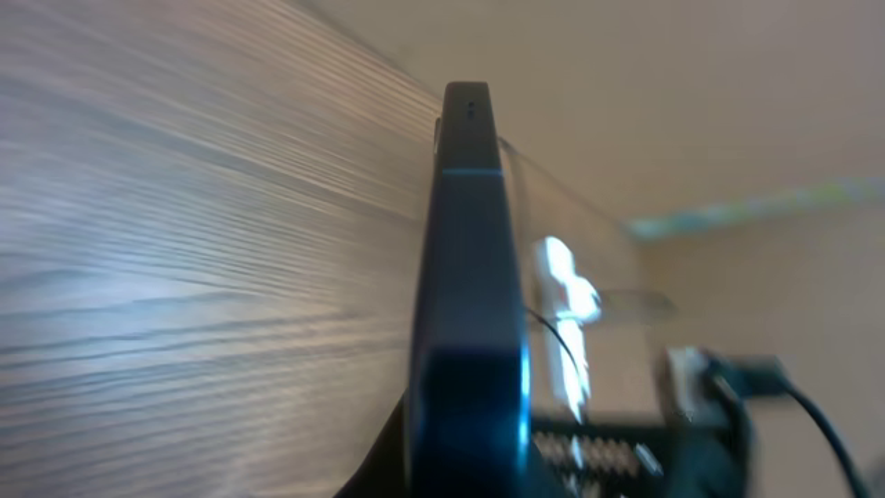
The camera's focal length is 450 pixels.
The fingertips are 219 mm off the tabletop.
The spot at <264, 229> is 0 mm above the tabletop.
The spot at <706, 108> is 230 mm above the tabletop.
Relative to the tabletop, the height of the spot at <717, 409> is 236 mm.
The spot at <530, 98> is 77 mm above the tabletop.
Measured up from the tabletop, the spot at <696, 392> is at 228 mm.
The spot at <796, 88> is 318 mm above the tabletop.
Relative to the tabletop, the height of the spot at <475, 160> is 238 mm.
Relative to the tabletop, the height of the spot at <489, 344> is 253 mm.
